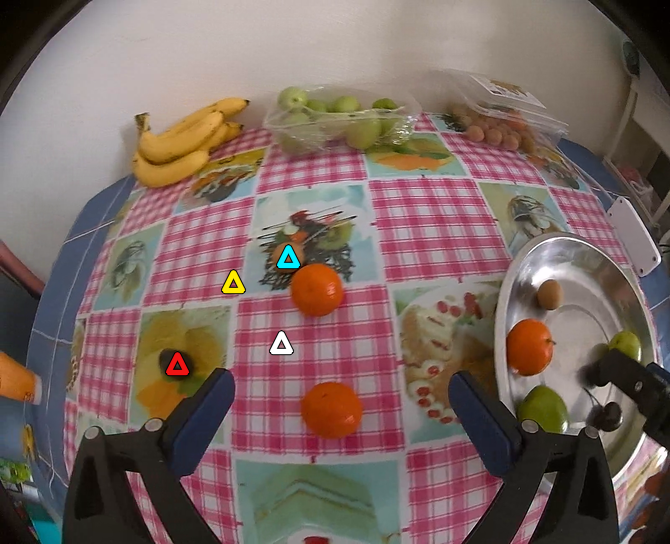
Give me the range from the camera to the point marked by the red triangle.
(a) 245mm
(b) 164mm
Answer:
b
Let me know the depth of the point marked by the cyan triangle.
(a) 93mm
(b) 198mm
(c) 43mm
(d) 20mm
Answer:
b
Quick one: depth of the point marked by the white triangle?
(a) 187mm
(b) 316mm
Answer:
a
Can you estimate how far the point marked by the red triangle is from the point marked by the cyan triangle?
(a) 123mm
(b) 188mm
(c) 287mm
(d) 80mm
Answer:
a
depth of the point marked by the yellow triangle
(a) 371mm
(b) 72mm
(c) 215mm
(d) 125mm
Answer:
c
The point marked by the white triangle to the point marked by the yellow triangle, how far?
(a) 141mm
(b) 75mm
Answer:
b
